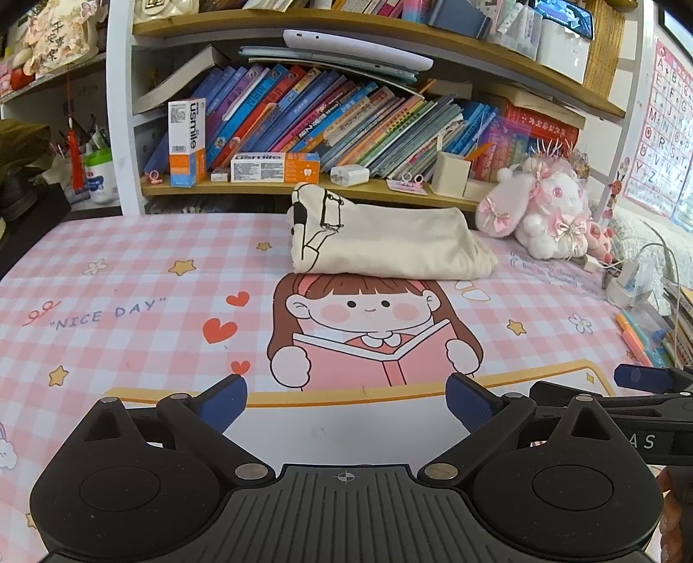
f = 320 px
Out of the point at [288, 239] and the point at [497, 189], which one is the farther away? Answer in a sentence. That's the point at [497, 189].
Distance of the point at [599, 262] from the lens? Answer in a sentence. The camera is 48.5cm from the point at [599, 262].
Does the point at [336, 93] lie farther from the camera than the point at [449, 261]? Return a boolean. true
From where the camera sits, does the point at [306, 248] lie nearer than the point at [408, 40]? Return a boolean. true
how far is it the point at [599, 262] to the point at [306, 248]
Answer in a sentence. The distance is about 55.1cm.
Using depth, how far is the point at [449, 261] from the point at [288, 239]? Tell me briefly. Just about 21.0cm.
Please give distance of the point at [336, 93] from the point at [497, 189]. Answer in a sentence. I'd say 31.2cm.
